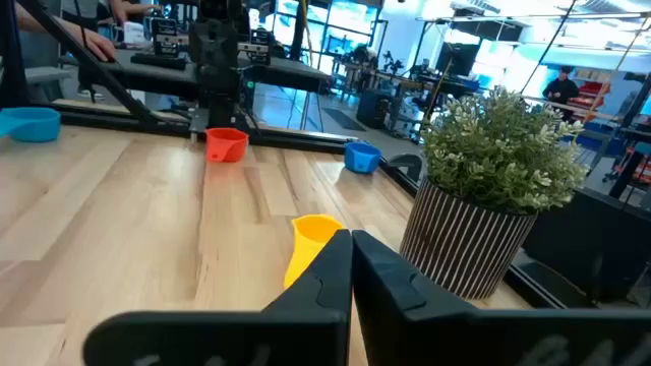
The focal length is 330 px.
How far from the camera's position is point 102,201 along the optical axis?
1.359 feet

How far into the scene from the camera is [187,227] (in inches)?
15.86

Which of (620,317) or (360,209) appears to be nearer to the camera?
(620,317)

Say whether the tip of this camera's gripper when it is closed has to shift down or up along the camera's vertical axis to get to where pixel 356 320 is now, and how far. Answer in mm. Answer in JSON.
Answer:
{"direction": "down", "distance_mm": 114}

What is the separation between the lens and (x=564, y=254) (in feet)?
7.270

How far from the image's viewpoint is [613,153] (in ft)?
17.469

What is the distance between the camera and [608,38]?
174.41 inches

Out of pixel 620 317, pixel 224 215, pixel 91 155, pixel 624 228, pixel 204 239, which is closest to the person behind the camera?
pixel 620 317

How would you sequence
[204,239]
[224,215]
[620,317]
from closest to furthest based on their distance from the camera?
[620,317]
[204,239]
[224,215]

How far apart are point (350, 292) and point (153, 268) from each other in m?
0.321

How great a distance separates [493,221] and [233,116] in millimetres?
569

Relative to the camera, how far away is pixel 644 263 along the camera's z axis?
1.948 m

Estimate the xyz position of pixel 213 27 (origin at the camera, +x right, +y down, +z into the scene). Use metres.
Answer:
(-0.173, -0.247, 0.516)

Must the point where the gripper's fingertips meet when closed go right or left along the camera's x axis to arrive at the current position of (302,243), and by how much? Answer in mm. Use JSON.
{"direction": "left", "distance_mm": 33}

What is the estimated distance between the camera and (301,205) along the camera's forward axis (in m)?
0.520

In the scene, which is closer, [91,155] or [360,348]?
[360,348]

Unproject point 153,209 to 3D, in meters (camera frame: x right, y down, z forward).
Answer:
(-0.218, 0.032, 0.421)

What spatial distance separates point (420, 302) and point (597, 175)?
6581 millimetres

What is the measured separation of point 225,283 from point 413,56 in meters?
5.439

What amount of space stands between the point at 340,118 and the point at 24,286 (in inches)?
216.96

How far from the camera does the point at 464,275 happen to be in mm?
377

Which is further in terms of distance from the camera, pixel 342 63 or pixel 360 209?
pixel 342 63

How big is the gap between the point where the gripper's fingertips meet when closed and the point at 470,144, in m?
0.265

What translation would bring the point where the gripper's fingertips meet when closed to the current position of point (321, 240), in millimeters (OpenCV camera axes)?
(-12, 51, 304)

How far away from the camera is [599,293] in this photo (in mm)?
2039

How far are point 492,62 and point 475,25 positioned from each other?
591 millimetres

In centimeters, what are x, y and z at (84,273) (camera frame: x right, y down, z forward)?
(-22.1, 8.2, 30.3)
